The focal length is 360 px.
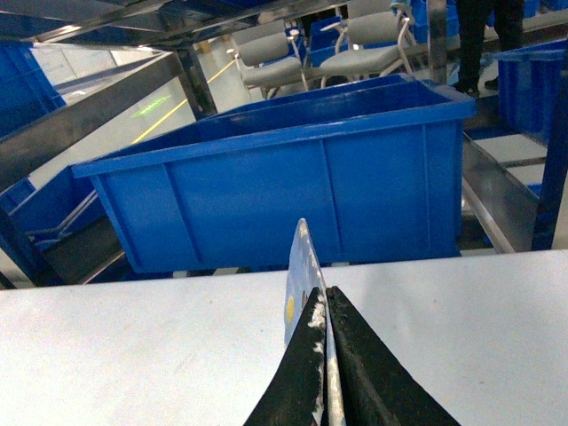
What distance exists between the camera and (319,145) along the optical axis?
14.53 inches

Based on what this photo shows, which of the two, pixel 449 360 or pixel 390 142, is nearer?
pixel 449 360

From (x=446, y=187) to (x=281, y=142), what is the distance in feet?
0.57

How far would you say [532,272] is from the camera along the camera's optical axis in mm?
296

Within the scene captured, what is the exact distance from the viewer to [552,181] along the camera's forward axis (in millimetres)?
303

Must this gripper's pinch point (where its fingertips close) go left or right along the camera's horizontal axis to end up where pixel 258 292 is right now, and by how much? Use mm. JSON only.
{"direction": "left", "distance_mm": 43}

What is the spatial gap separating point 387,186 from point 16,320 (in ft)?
1.49

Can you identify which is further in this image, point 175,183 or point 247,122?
point 247,122

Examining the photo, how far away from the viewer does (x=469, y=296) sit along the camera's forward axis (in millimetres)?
290

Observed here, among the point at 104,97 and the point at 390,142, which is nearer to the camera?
the point at 390,142

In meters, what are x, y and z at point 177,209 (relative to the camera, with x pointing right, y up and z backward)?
(-0.145, 0.012, -0.449)

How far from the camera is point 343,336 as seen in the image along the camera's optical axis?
0.08 m

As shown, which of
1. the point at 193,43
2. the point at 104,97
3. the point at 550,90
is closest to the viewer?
the point at 550,90

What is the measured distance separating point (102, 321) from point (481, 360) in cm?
36.1

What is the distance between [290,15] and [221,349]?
81.8 centimetres

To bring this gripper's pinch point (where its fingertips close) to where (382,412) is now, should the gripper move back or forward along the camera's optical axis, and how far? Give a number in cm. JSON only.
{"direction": "back", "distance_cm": 3.9}

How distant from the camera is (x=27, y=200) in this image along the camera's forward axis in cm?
125.0

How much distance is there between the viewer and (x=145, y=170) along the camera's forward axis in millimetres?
437

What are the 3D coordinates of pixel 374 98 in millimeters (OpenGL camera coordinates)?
(152, 229, -676)

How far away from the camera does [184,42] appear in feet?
2.96

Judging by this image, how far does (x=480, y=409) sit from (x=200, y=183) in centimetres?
34.7

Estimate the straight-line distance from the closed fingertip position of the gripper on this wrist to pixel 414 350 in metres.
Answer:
0.20

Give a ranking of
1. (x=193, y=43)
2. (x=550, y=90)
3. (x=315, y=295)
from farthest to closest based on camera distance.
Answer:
(x=193, y=43) → (x=550, y=90) → (x=315, y=295)

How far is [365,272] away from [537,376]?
0.483 ft

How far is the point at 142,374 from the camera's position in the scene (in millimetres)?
311

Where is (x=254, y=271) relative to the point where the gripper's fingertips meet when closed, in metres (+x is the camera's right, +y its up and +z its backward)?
(-0.060, -0.044, -0.364)

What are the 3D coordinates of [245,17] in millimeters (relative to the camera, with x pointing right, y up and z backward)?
(-107, 450, -788)
